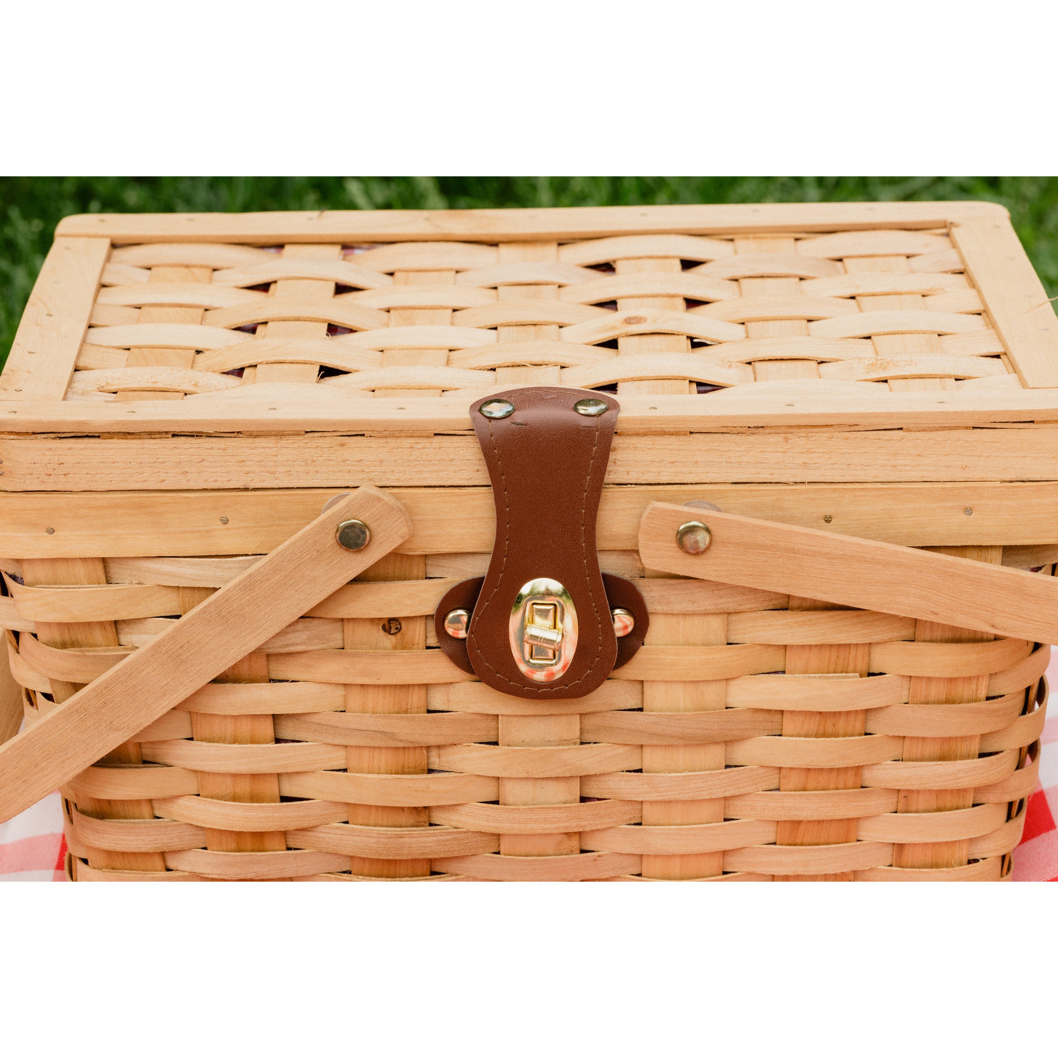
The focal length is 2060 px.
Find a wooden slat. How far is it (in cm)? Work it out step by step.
Pixel: (514, 221)
Edges: (64, 234), (1003, 215)
Span in the image = √((1003 - 64)² + (234 - 215)²) = 939 px
True span ≈ 36.2 cm
Depth = focal length × true span / span in the image = 2060 × 36.2 / 939 = 79.4 cm
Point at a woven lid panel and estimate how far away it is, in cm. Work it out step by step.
Pixel: (541, 318)
Edges: (89, 333), (978, 311)
Span in the image = √((978 - 89)² + (333 - 311)²) = 889 px
True span ≈ 31.7 cm
Depth = focal length × true span / span in the image = 2060 × 31.7 / 889 = 73.5 cm
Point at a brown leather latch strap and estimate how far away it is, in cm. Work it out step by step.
Pixel: (544, 551)
Edges: (542, 699), (548, 386)
Span in the image = √((548 - 542)² + (699 - 386)²) = 313 px
True span ≈ 10.3 cm
Depth = focal length × true span / span in the image = 2060 × 10.3 / 313 = 67.8 cm
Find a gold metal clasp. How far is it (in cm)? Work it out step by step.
Pixel: (543, 630)
Edges: (543, 577), (543, 682)
Span in the image = 682 - 577 = 105 px
True span ≈ 3.5 cm
Depth = focal length × true span / span in the image = 2060 × 3.5 / 105 = 68.7 cm
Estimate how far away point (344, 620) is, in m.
0.691
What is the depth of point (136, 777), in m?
0.710
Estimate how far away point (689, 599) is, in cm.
68.8
